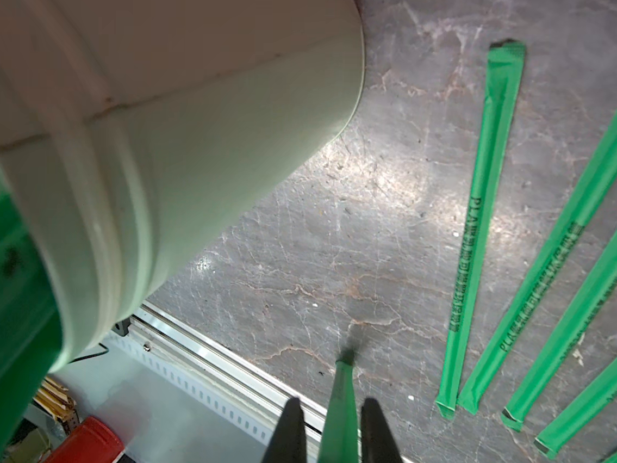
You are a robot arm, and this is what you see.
Work out whether the spot at pixel (525, 53) or the spot at pixel (413, 257) is the more distant one. -> the spot at pixel (413, 257)
How far does the camera sit from the spot at pixel (14, 407)? Measure in cm. Round it. -> 7cm
what is the distance from camera to the spot at pixel (128, 401) minus the distance to the spot at pixel (275, 128)
Measure in cm. Round it. -> 48cm
Ranking the spot at pixel (89, 49) and the spot at pixel (195, 419) by distance from the camera, which comes out farther? -> the spot at pixel (195, 419)
